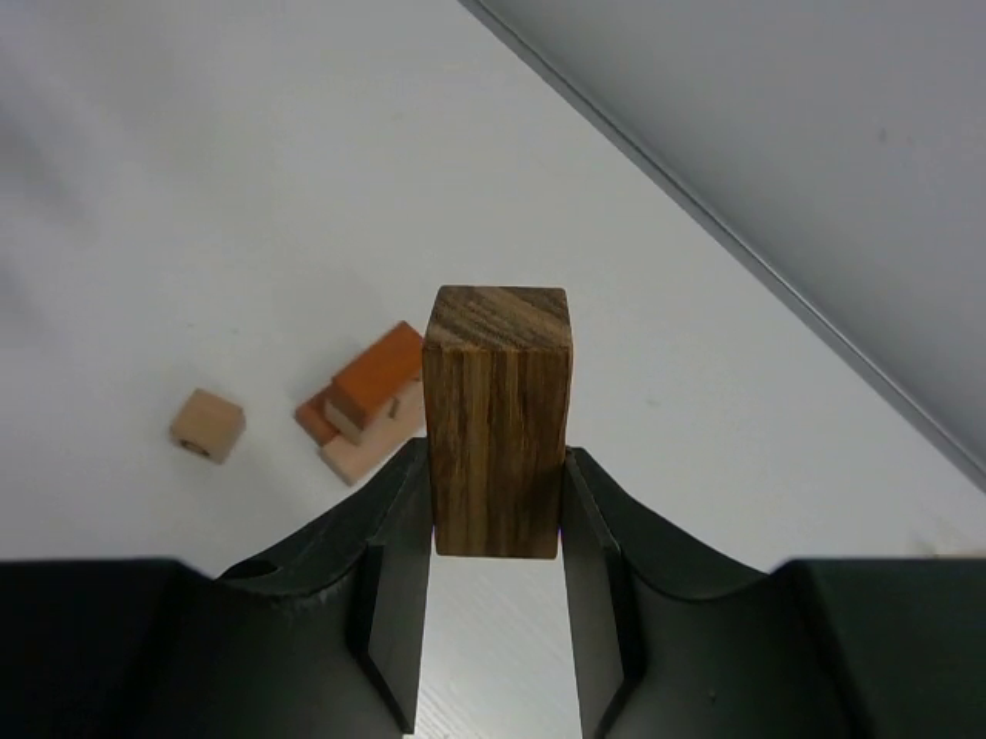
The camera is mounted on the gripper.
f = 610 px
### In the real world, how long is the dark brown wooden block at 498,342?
I make the dark brown wooden block at 498,342 about 6.3cm.

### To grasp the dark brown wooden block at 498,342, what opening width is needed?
2.8cm, roughly.

